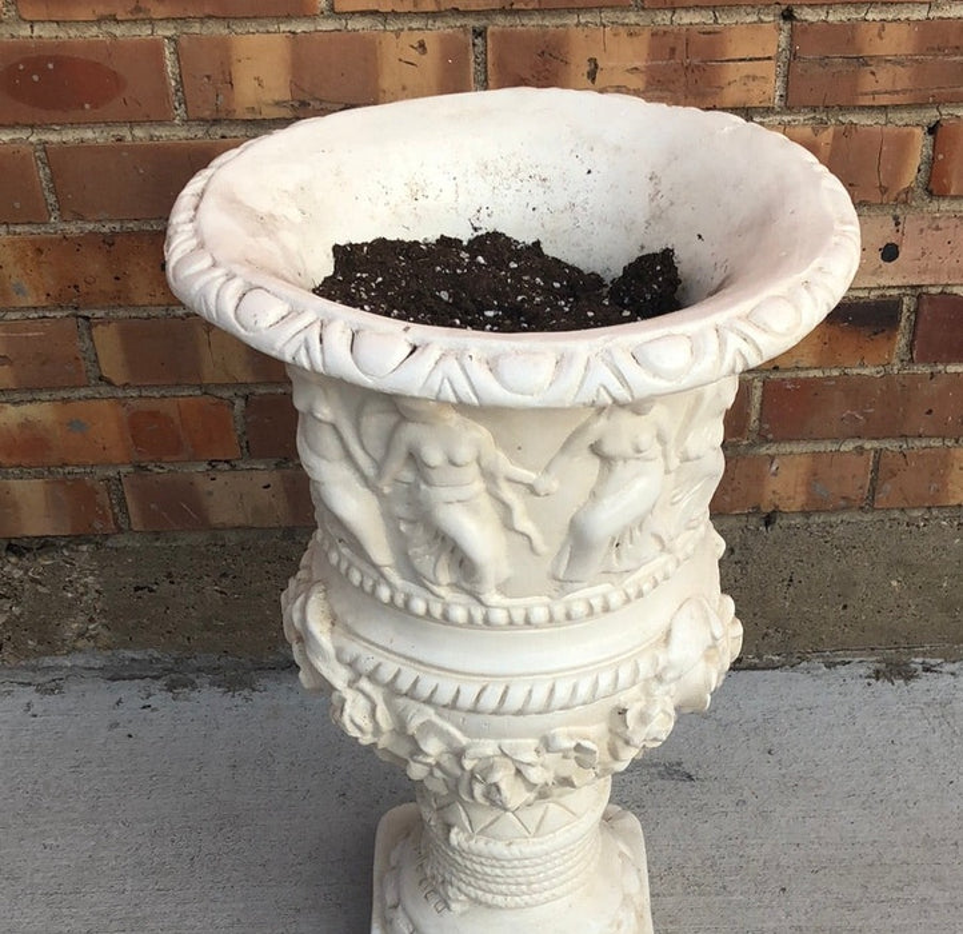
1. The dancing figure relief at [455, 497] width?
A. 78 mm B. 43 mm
A. 78 mm
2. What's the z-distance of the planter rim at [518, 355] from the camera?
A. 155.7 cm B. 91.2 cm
B. 91.2 cm
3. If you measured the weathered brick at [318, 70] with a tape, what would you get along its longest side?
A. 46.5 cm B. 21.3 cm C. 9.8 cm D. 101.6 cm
B. 21.3 cm
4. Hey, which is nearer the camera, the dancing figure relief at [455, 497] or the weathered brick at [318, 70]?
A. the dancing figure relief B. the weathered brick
A. the dancing figure relief
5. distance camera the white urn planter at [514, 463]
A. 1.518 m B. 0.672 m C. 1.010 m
C. 1.010 m
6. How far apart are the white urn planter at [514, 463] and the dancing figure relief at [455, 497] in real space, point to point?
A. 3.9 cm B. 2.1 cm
A. 3.9 cm
